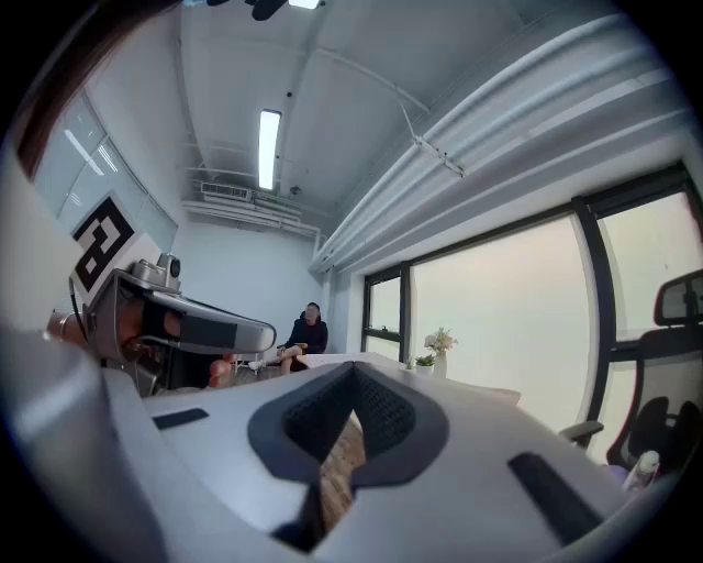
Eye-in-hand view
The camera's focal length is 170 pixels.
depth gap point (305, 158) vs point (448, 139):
1.46 m
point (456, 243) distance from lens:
1.37 m
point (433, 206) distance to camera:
1.25 m
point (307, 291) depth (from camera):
3.33 m
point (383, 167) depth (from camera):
1.93 m
